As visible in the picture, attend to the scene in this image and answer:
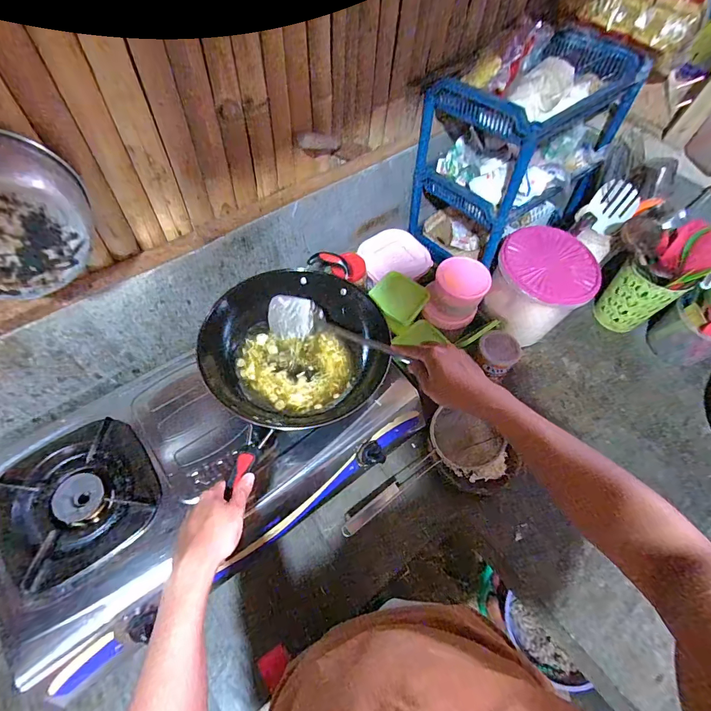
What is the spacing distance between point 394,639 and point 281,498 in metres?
0.302

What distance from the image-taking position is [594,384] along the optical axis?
88.6 centimetres

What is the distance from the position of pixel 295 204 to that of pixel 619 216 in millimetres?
697

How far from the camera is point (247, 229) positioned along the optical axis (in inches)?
28.25

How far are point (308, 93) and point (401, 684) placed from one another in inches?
30.02

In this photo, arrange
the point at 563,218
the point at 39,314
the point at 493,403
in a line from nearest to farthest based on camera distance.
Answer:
the point at 493,403, the point at 39,314, the point at 563,218

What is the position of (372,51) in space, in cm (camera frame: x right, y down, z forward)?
(2.8, -50.4, 64.2)

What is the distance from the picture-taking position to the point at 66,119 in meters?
0.446

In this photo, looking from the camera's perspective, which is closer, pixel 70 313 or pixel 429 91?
pixel 70 313

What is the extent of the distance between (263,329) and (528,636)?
1081 millimetres

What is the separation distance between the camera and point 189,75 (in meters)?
0.500

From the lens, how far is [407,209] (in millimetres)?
986

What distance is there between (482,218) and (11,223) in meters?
0.789

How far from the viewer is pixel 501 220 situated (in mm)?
803

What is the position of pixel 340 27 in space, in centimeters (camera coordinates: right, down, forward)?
(-2.2, -49.0, 58.0)

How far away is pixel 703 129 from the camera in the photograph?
2.573 ft

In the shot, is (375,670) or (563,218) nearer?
(375,670)

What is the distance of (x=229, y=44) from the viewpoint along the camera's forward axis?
0.502 m

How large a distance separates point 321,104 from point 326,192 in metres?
0.158

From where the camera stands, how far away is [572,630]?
0.645 meters

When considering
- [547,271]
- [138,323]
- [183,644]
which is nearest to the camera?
[183,644]

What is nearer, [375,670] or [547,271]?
[375,670]

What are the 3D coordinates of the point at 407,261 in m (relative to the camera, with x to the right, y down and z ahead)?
(0.125, -0.226, 0.932)
